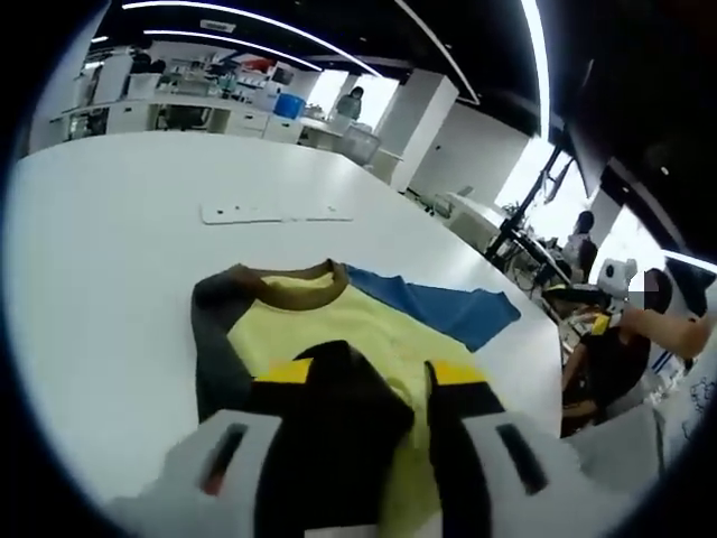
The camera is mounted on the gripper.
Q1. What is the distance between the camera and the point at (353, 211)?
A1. 52.7 cm

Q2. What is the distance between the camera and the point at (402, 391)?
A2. 19.2 cm

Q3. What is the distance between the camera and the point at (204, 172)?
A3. 37.6 cm

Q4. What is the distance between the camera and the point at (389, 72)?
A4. 430.7 cm

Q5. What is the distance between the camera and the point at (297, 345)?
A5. 19.4 cm

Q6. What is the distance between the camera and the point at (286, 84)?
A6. 370.6 cm

